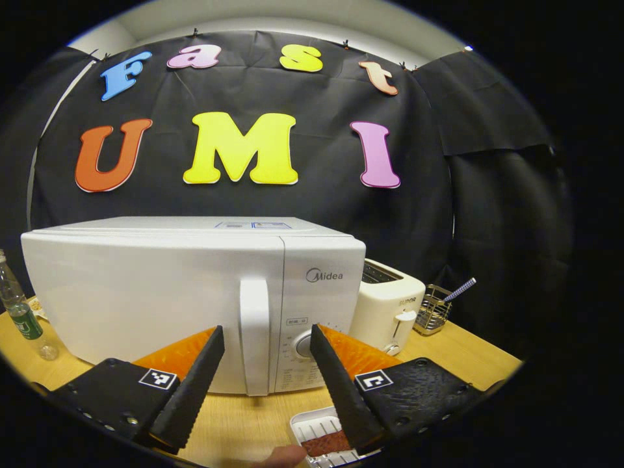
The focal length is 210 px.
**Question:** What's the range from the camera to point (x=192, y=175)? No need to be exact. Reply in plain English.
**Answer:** The camera is separated from point (x=192, y=175) by 50 centimetres.

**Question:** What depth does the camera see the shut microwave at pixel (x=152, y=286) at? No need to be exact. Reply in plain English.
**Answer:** From the lens, the shut microwave at pixel (x=152, y=286) is about 12 centimetres away.

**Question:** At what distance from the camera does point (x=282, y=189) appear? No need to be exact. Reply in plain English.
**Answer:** Point (x=282, y=189) has a depth from the camera of 59 centimetres.

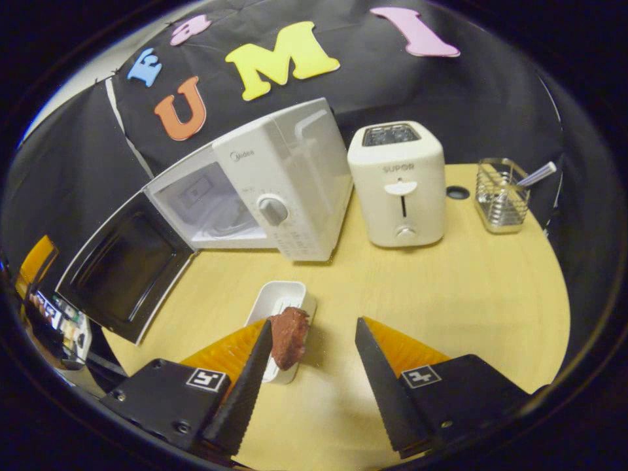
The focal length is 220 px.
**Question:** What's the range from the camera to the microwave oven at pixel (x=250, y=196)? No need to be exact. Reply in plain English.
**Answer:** The camera is separated from the microwave oven at pixel (x=250, y=196) by 26 centimetres.

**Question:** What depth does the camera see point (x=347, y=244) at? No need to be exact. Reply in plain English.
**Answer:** From the lens, point (x=347, y=244) is about 36 centimetres away.

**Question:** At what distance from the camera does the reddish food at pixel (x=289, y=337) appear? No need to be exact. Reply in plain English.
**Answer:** The reddish food at pixel (x=289, y=337) has a depth from the camera of 16 centimetres.

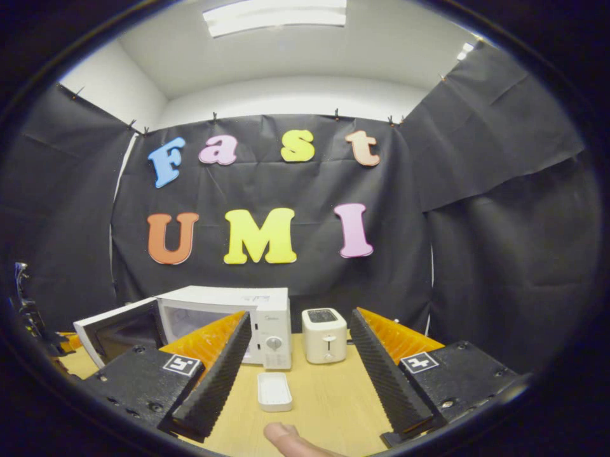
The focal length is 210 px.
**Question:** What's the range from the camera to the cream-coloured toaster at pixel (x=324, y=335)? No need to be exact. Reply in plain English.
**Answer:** The camera is separated from the cream-coloured toaster at pixel (x=324, y=335) by 52 centimetres.

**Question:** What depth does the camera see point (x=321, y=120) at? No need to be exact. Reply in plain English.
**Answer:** From the lens, point (x=321, y=120) is about 120 centimetres away.

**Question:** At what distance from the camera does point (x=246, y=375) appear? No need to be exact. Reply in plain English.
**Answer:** Point (x=246, y=375) has a depth from the camera of 43 centimetres.

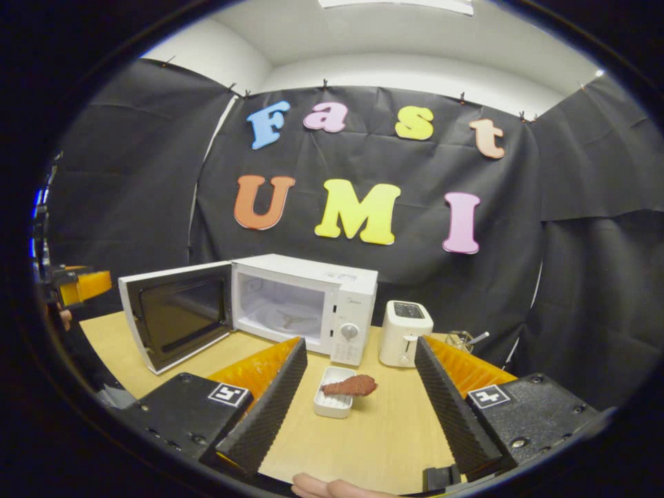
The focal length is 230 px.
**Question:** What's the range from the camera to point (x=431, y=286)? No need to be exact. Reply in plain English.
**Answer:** The camera is separated from point (x=431, y=286) by 88 centimetres.

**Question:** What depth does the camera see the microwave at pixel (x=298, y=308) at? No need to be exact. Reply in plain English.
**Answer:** From the lens, the microwave at pixel (x=298, y=308) is about 82 centimetres away.

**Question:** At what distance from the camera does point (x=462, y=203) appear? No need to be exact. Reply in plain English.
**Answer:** Point (x=462, y=203) has a depth from the camera of 86 centimetres.

